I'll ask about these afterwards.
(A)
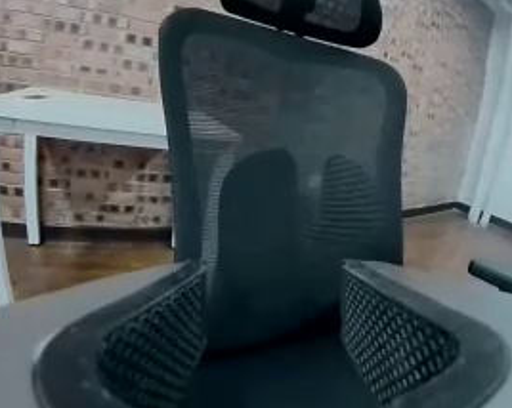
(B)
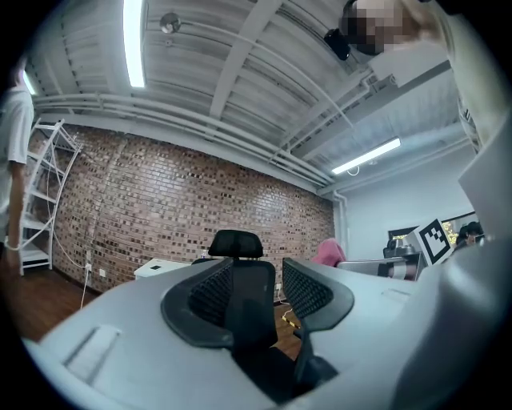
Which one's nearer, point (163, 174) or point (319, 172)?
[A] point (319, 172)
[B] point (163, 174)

B

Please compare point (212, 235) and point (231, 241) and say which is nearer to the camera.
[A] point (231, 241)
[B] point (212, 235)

A

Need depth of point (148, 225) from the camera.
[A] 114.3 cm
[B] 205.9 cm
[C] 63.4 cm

A

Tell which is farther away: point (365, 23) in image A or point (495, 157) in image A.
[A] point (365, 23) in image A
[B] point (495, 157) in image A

B

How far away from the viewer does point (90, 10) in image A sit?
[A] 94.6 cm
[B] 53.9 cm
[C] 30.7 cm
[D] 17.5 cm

A

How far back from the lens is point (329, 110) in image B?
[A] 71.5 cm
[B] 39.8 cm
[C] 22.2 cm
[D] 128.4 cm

D

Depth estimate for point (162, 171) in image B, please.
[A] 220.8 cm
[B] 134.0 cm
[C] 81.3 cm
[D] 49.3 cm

B

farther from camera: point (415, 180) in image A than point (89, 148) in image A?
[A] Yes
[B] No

A

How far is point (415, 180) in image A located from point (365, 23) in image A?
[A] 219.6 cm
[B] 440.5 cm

A

